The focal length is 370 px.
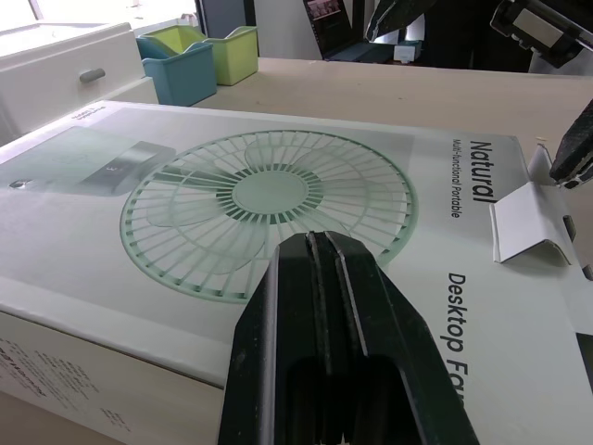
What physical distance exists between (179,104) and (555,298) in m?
0.431

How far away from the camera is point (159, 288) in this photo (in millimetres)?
105

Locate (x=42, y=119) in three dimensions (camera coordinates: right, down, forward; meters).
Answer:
(-0.213, -0.085, 0.300)

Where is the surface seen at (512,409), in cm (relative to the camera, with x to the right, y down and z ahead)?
(4.4, 3.9, 7.5)

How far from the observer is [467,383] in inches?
3.12

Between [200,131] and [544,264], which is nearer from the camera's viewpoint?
[544,264]

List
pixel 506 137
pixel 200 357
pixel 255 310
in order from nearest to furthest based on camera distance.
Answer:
pixel 255 310 → pixel 200 357 → pixel 506 137

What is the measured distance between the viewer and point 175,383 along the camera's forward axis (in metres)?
0.092

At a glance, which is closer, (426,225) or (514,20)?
(426,225)

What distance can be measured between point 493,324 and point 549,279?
0.026 m

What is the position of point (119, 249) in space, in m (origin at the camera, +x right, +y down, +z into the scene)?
(-0.059, 0.009, 0.119)

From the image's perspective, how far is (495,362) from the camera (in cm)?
8.3

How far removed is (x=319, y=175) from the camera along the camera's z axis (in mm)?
151

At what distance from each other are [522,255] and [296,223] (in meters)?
0.071

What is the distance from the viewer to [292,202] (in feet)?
0.448

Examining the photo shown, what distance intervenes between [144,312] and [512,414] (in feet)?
0.296

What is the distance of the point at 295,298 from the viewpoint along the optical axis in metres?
0.063

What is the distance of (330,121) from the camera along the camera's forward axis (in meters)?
0.192

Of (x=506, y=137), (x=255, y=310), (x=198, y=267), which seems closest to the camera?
(x=255, y=310)

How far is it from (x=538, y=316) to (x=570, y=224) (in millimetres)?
47

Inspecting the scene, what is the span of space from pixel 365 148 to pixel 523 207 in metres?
0.071

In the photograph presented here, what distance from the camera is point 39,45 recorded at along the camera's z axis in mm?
295
